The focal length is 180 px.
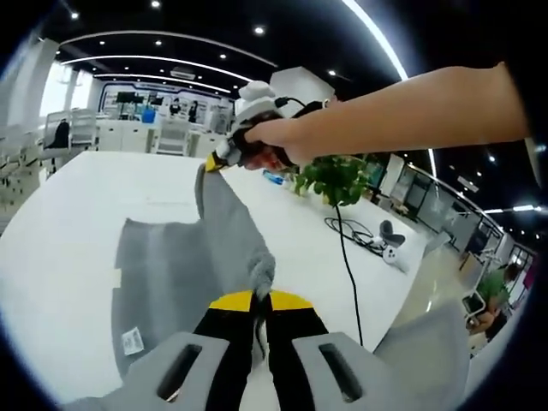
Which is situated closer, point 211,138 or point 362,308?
point 362,308

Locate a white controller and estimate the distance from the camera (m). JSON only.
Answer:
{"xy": [392, 253], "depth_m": 0.572}

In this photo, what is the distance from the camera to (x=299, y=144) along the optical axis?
22.4 cm

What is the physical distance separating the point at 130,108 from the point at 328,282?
20.106 feet

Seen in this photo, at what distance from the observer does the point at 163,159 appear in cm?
82.9

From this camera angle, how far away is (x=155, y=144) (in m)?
2.110

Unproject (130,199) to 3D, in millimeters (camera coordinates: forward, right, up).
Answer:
(416, -408, 31)

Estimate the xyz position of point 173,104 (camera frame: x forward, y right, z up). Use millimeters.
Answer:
(4276, -2949, 3206)

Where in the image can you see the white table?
[60,223]

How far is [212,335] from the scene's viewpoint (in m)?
0.060

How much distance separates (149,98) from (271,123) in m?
5.989

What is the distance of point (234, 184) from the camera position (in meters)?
0.809

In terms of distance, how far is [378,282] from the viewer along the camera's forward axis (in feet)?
1.458

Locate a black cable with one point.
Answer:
(347, 265)

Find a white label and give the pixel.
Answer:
(131, 340)

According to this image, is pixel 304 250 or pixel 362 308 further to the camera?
pixel 304 250

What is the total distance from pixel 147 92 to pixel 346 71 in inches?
208.79

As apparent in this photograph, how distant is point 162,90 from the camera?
12.746 feet

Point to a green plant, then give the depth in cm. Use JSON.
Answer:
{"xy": [336, 175], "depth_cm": 74.5}

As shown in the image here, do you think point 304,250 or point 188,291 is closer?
point 188,291

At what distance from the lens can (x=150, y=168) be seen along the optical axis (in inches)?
26.34

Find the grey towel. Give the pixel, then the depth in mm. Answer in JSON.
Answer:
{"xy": [184, 261], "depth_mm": 312}

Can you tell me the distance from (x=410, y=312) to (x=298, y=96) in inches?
125.78
